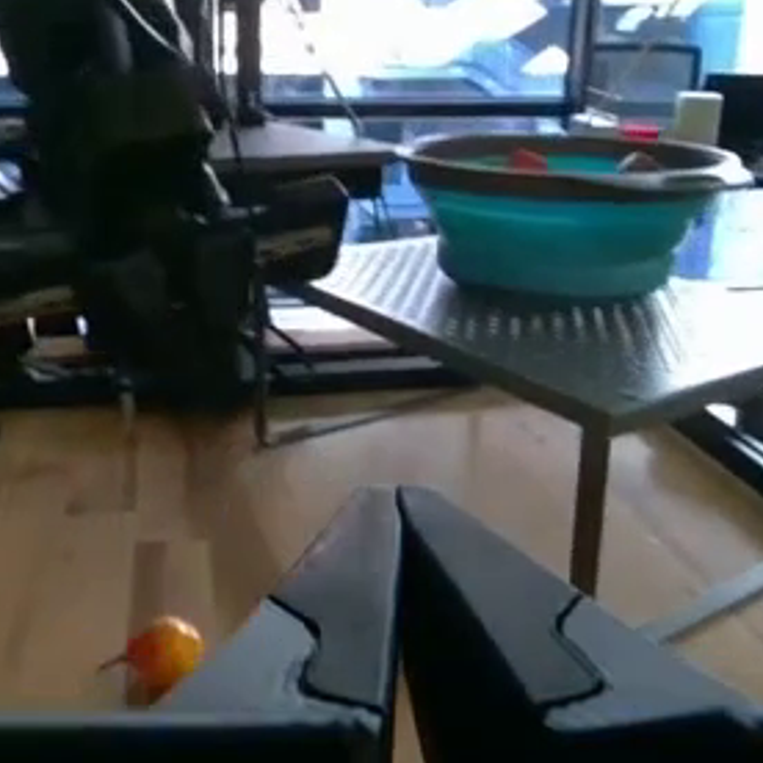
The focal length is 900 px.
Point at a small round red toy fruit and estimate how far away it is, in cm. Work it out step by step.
Location: (167, 651)
Endpoints: (136, 675), (194, 628)
Span in the image = sqrt((194 - 136)**2 + (675 - 628)**2) = 75 px
Actual span ~ 3.3 cm
Depth = focal length * actual span / span in the image = 900 * 3.3 / 75 = 39.6 cm
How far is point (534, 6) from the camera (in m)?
3.370
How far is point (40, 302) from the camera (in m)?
0.376
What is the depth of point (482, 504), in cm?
58.0
